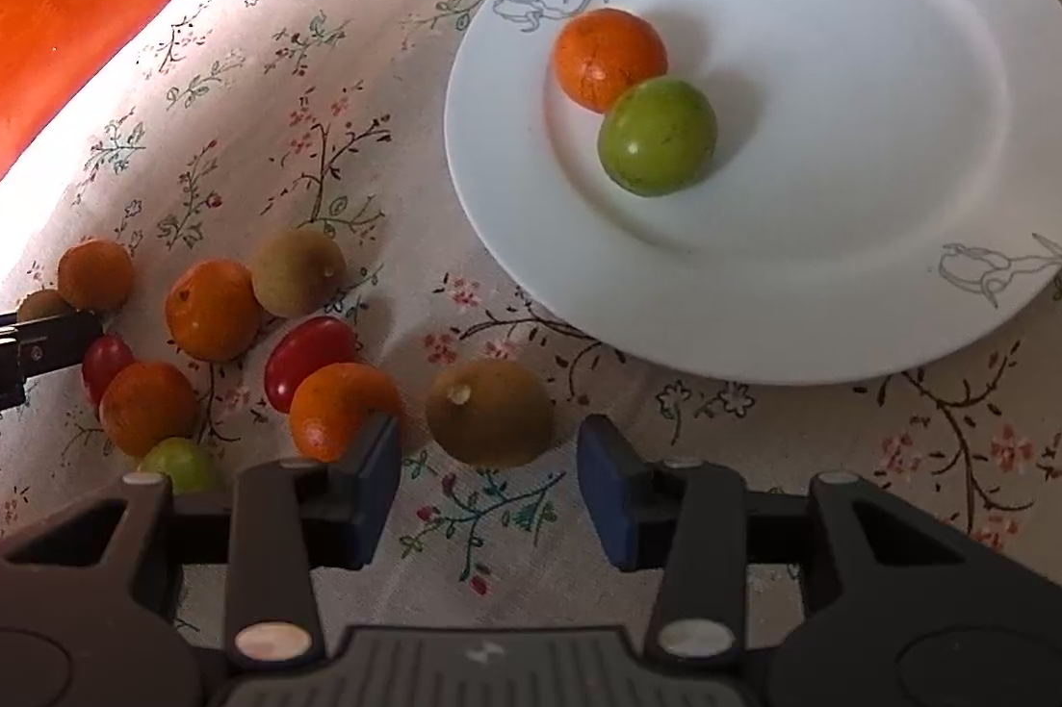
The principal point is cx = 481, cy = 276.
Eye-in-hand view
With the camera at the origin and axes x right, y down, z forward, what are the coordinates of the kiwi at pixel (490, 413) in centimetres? (0.2, 3.4, 15.7)
